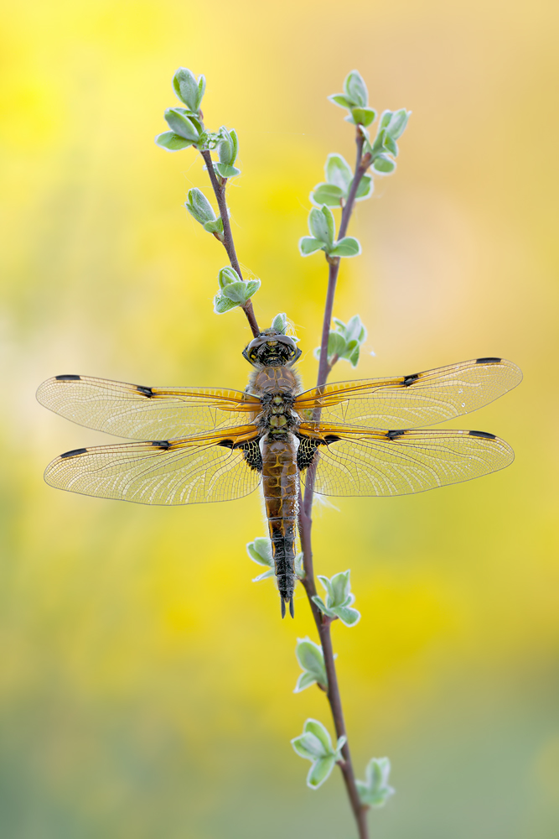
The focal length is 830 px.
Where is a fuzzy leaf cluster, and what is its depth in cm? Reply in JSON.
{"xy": [318, 752], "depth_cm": 12.2}
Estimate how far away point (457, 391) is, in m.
0.143
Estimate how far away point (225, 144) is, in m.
0.118
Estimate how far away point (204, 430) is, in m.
0.143
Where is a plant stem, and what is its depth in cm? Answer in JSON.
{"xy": [229, 235], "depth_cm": 11.9}
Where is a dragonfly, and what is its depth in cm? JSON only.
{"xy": [278, 437], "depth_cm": 14.0}
